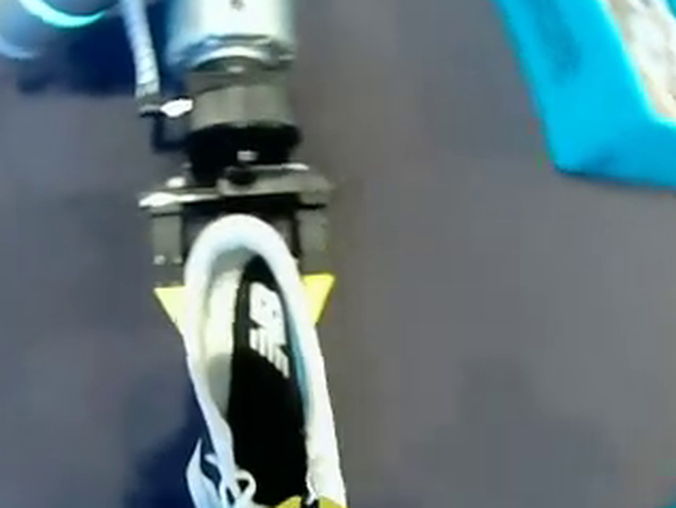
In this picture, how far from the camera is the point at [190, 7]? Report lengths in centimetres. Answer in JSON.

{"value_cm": 27.8}

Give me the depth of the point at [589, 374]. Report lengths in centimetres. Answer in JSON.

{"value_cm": 39.0}

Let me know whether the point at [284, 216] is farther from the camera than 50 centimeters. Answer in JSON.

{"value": false}

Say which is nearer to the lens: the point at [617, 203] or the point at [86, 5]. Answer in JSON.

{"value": "point at [86, 5]"}

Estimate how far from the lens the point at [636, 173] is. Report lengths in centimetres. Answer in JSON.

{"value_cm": 43.6}

